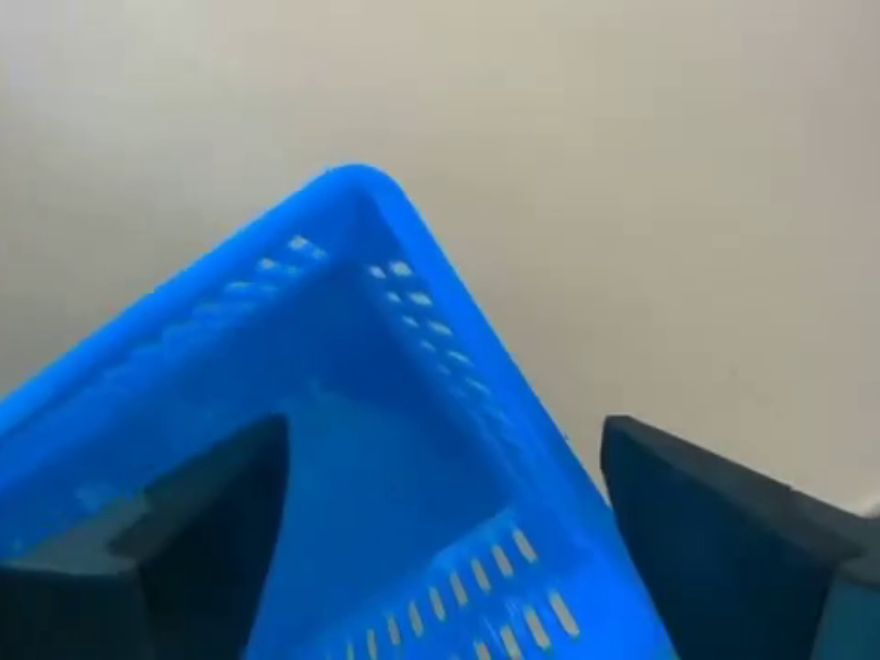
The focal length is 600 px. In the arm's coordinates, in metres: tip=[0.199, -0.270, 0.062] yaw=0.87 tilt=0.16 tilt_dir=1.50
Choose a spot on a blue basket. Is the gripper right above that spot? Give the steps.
Blue basket: pixel (318, 422)
Spot straight below the gripper: (409, 363)
Offset right in the picture ≈ -0.024 m
Offset up in the picture ≈ -0.015 m
Picture right, in the arm's axes = (cos(yaw), sin(yaw)) = (cos(0.87), sin(0.87)) = (0.645, 0.764)
Picture up, in the arm's axes = (-sin(yaw), cos(yaw)) = (-0.764, 0.645)
Move = offset right × picture right + offset up × picture up = -0.024 × (0.645, 0.764) + (-0.015) × (-0.764, 0.645) = (-0.004, -0.028) m
New position = tip + move = (0.199, -0.270) + (-0.004, -0.028) = (0.195, -0.298) m
Distance to move = √((-0.004)² + (-0.028)²) = 0.028 m
Lined up (within 0.02 m)? 0.028 ≥ 0.02, so no
